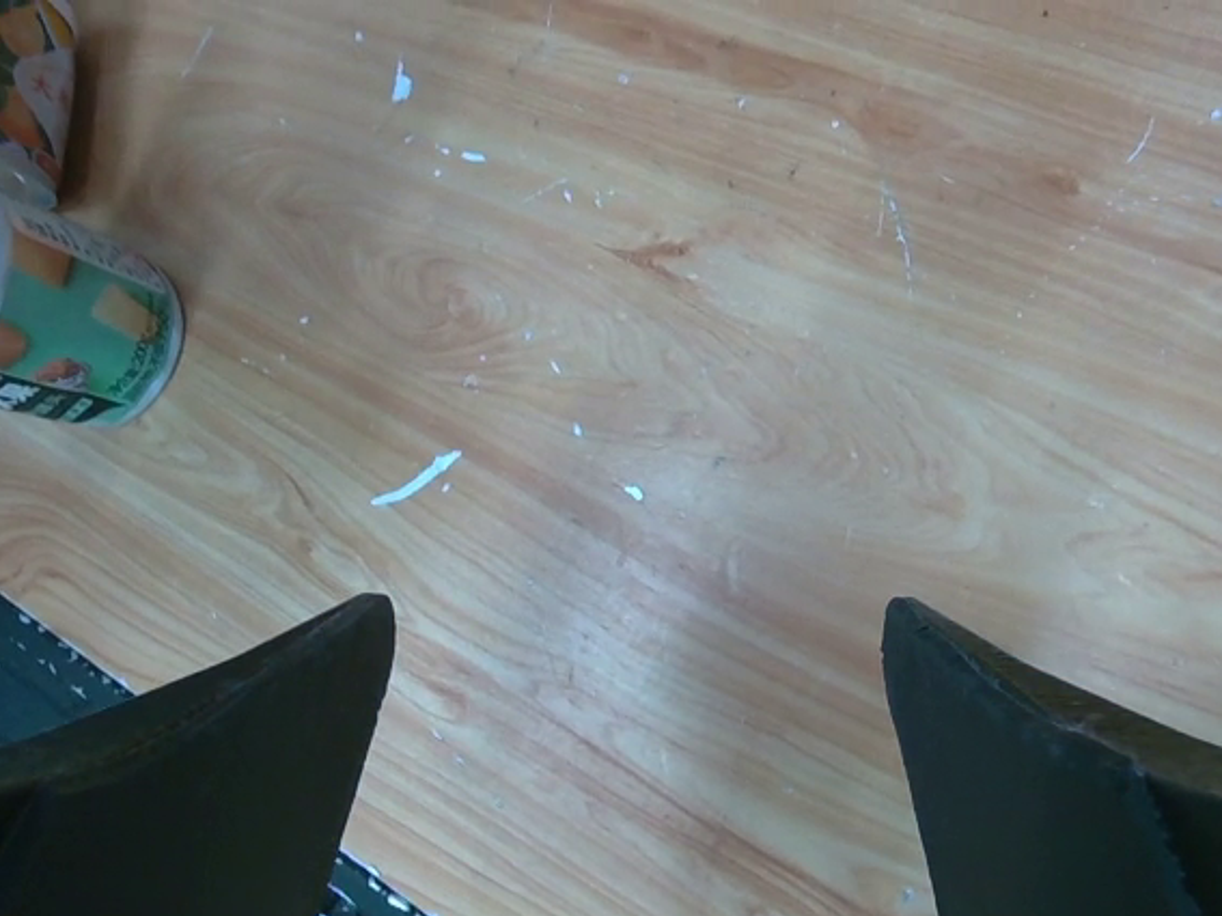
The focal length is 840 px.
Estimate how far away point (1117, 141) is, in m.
0.216
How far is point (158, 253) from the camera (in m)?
0.303
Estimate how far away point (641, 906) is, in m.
0.226
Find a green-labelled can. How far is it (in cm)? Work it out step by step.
Location: (85, 339)
Endpoints: (85, 229), (85, 421)
Span in pixels = 421 − 229 = 192 px
True span ≈ 6.3 cm
Depth = focal length × true span ÷ span in pixels = 840 × 6.3 ÷ 192 = 27.6 cm
